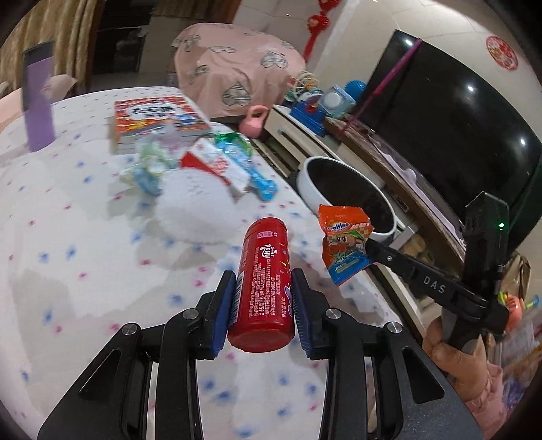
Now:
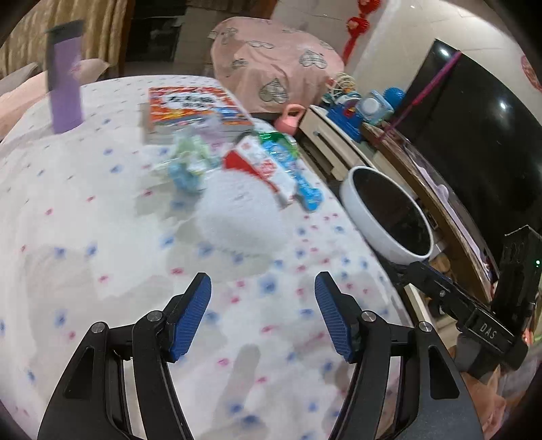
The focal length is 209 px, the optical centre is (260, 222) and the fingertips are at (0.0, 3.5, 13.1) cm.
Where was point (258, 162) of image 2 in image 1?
[212, 160]
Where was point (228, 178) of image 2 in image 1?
[184, 177]
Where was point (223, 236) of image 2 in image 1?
[183, 228]
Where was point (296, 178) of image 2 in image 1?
[250, 172]
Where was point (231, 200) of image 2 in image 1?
[188, 195]
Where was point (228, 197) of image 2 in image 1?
[184, 193]
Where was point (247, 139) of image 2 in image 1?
[201, 140]
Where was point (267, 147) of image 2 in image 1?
[221, 146]
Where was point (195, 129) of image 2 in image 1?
[155, 136]
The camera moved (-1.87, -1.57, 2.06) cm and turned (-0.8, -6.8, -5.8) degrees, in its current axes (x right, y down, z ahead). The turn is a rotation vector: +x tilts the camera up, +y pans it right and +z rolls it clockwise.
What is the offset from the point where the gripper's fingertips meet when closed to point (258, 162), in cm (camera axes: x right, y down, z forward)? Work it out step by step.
Same point in image 1: (212, 160)
Lens distortion: too large to triangulate
Depth by eye ≈ 21.6 cm
Right of the camera = (x − centre x) × depth ÷ focal length = (258 − 260) × 21.6 ÷ 209 = -0.2 cm
Down from the camera = (y − centre y) × depth ÷ focal length = (162 − 222) × 21.6 ÷ 209 = -6.2 cm
Offset = (right, down, depth) − fingertips = (-0.2, -6.2, 21.6) − (0.0, 3.5, 13.1) = (-0.2, -9.7, 8.5) cm
Between the fingers? no
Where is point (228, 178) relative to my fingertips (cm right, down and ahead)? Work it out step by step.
Same point in image 1: (184, 177)
Lens distortion: too large to triangulate
Depth by eye ≈ 16.4 cm
Right of the camera = (x − centre x) × depth ÷ focal length = (228 − 260) × 16.4 ÷ 209 = -2.5 cm
Down from the camera = (y − centre y) × depth ÷ focal length = (178 − 222) × 16.4 ÷ 209 = -3.5 cm
Offset = (right, down, depth) − fingertips = (-2.5, -3.5, 16.4) − (0.0, 3.5, 13.1) = (-2.5, -7.0, 3.3) cm
Between the fingers? no
